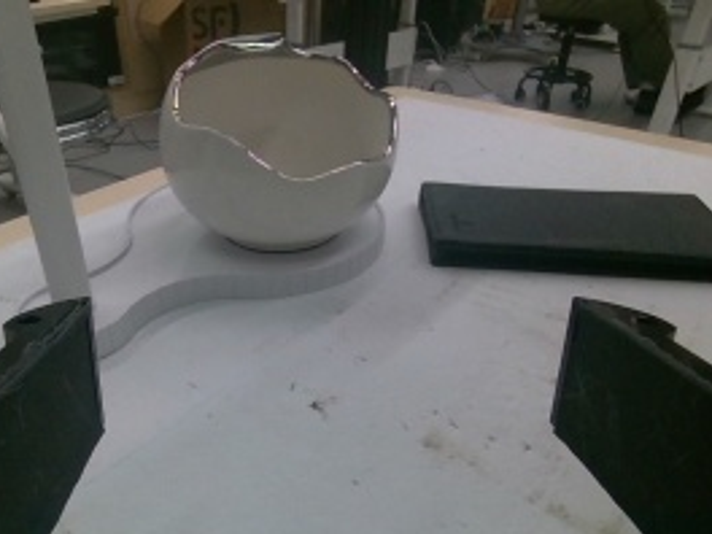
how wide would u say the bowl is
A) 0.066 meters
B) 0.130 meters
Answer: B)
